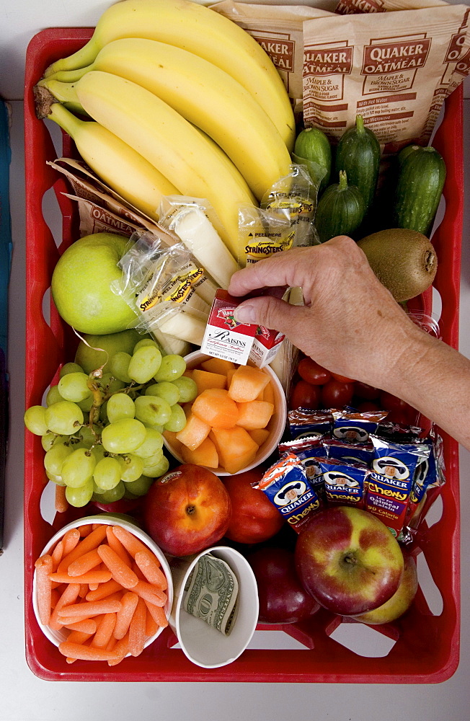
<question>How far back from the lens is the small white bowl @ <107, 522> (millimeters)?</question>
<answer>Roughly 519 mm from the viewpoint.</answer>
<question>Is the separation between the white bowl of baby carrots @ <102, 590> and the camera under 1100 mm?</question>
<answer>Yes</answer>
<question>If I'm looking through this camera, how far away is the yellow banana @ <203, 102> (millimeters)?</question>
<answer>It's 542 mm away.</answer>
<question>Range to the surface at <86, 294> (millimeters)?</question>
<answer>It's roughly 544 mm from the lens.</answer>
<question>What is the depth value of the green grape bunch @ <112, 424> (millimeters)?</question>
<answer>The camera is 501 mm from the green grape bunch @ <112, 424>.</answer>
